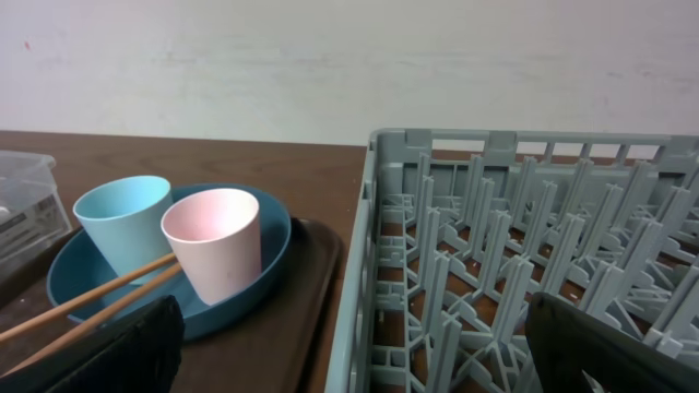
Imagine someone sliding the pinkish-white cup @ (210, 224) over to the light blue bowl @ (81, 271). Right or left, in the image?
Left
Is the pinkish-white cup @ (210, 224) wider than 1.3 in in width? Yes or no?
Yes
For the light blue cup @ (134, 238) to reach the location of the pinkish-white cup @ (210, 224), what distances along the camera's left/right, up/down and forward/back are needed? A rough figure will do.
Right: 2 in; up: 0 in; forward: 1 in
